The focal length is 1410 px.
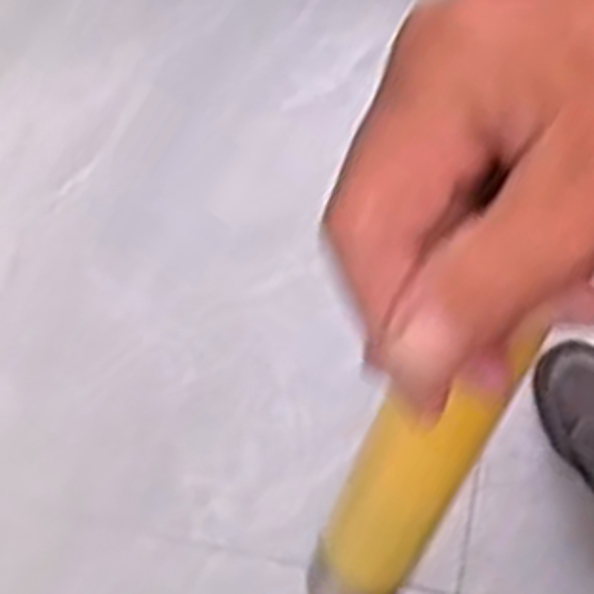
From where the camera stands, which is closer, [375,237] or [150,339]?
[375,237]

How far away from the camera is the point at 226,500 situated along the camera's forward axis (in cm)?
133.4

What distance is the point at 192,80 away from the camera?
1.414 meters

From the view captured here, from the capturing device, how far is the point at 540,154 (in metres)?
0.296

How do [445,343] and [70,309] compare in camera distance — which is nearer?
[445,343]

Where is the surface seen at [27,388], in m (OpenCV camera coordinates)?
(-0.257, 0.087, 1.344)

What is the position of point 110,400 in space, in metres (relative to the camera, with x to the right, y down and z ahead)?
(-0.177, 0.098, 1.345)

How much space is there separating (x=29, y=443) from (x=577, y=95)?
1108 mm

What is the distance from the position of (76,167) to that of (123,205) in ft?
0.204

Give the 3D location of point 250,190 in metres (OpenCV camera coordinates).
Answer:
(-0.046, -0.106, 1.392)

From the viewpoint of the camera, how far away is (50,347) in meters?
1.346

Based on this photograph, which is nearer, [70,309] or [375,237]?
[375,237]

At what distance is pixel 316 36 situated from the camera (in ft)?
4.632

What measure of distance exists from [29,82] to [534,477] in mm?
628

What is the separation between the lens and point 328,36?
141.0 centimetres

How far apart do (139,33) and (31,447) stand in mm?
430

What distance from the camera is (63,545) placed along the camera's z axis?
133.8cm

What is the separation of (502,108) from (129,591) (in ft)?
3.607

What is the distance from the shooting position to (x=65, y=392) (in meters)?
1.343

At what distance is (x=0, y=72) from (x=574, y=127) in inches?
46.76

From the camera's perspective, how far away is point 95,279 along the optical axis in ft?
4.448
